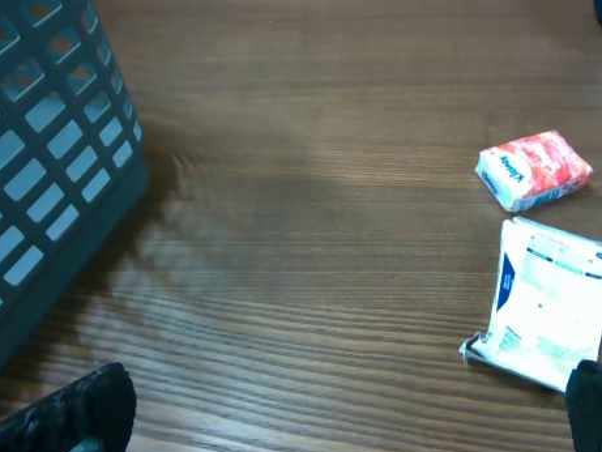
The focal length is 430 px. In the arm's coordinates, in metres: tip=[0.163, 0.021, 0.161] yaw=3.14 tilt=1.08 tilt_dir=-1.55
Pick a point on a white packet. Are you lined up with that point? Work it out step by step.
White packet: pixel (546, 303)
Spot straight below the gripper: below the picture
Gap right in the picture ~ 0.118 m
Gap up in the picture ~ 0.095 m
Picture right, in the arm's axes = (cos(yaw), sin(yaw)) = (cos(3.14), sin(3.14)) = (-1.000, 0.002)
Picture up, in the arm's axes = (-sin(yaw), cos(yaw)) = (-0.002, -1.000)
Move = gap right * picture right + gap up * picture up = 0.118 * (-1.000, 0.002) + 0.095 * (-0.002, -1.000) = (-0.118, -0.095) m
Goal = tip + move = (0.163, 0.021) + (-0.118, -0.095) = (0.045, -0.074) m
Length of the move = sqrt((-0.118)**2 + (-0.095)**2) = 0.151 m
Lined up (within 0.02 m)? 0.151 >= 0.02, so no
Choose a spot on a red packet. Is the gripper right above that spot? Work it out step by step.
Red packet: pixel (534, 170)
Spot straight below the gripper: below the picture
Gap right in the picture ~ 0.134 m
Gap up in the picture ~ 0.203 m
Picture right, in the arm's axes = (cos(yaw), sin(yaw)) = (cos(3.14), sin(3.14)) = (-1.000, 0.002)
Picture up, in the arm's axes = (-sin(yaw), cos(yaw)) = (-0.002, -1.000)
Move = gap right * picture right + gap up * picture up = 0.134 * (-1.000, 0.002) + 0.203 * (-0.002, -1.000) = (-0.134, -0.203) m
Goal = tip + move = (0.163, 0.021) + (-0.134, -0.203) = (0.029, -0.182) m
Length of the move = sqrt((-0.134)**2 + (-0.203)**2) = 0.243 m
Lined up (within 0.02 m)? 0.243 >= 0.02, so no
